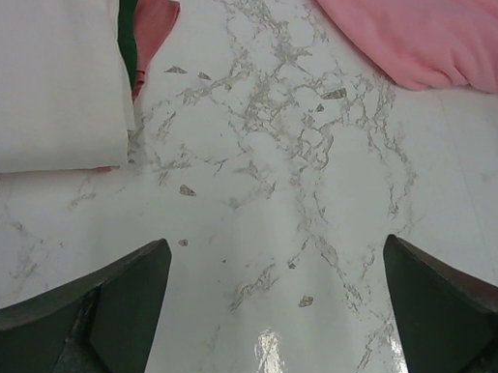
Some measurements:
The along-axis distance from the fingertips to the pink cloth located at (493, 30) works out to 26 centimetres.
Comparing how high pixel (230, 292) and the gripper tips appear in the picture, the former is lower.
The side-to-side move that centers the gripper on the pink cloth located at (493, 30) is 20 centimetres right.
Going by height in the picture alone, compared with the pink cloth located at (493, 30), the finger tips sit lower.
